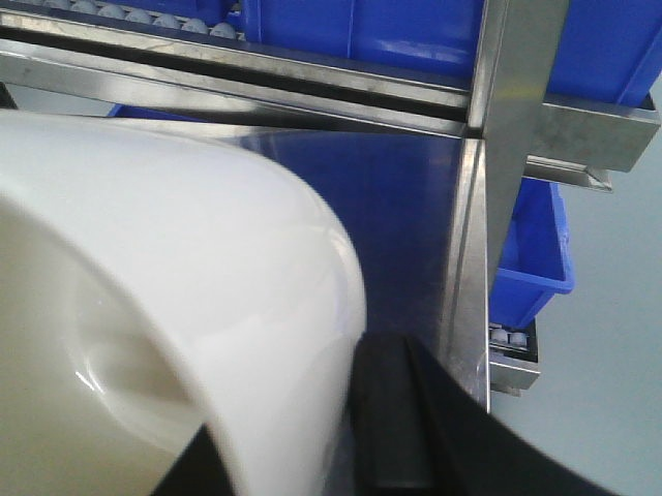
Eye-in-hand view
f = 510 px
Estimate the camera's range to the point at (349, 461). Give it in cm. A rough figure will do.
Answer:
Depth: 24 centimetres.
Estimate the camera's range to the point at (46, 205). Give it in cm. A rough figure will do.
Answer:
Depth: 7 centimetres.
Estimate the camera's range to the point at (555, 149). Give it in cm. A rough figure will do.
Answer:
Depth: 55 centimetres.
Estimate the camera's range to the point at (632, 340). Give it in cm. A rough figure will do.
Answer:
Depth: 120 centimetres.
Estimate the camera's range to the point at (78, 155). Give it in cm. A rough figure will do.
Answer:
Depth: 9 centimetres.
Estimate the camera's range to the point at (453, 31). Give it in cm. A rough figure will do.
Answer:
Depth: 50 centimetres.
